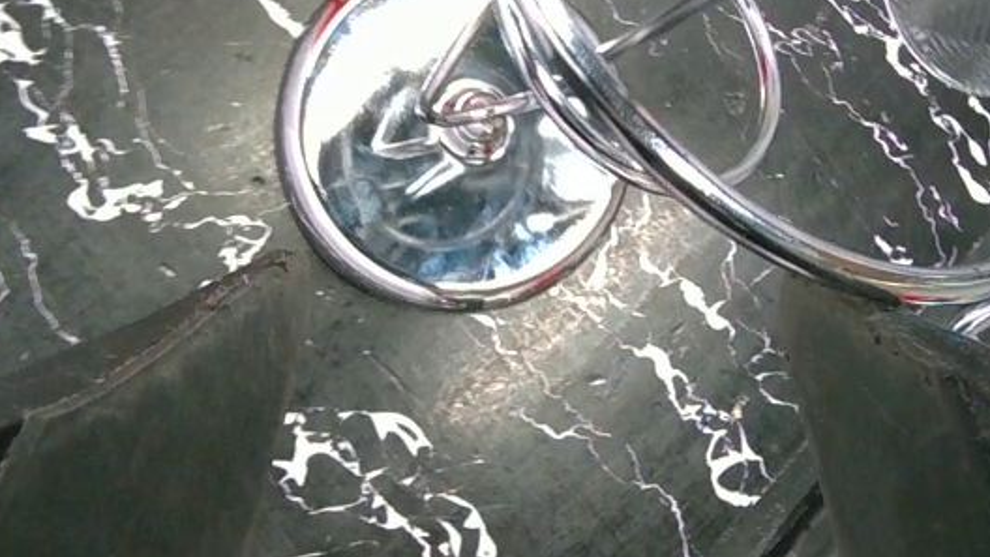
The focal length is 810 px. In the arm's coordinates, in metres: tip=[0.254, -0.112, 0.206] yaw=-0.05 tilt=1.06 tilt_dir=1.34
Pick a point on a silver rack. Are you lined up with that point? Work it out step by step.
Silver rack: pixel (465, 130)
Going straight down, the gripper lands at: (398, 285)
Error right in the picture ≈ 0.026 m
Error up in the picture ≈ 0.064 m
Picture right, in the arm's axes = (cos(yaw), sin(yaw)) = (cos(-0.05), sin(-0.05)) = (0.999, -0.050)
Picture up, in the arm's axes = (-sin(yaw), cos(yaw)) = (0.050, 0.999)
Move = error right * picture right + error up * picture up = 0.026 * (0.999, -0.050) + 0.064 * (0.050, 0.999) = (0.029, 0.063) m
Target = tip + move = (0.254, -0.112) + (0.029, 0.063) = (0.283, -0.049) m
Length of the move = sqrt(0.029^2 + 0.063^2) = 0.069 m
Lined up (within 0.02 m)? 0.069 >= 0.02, so no
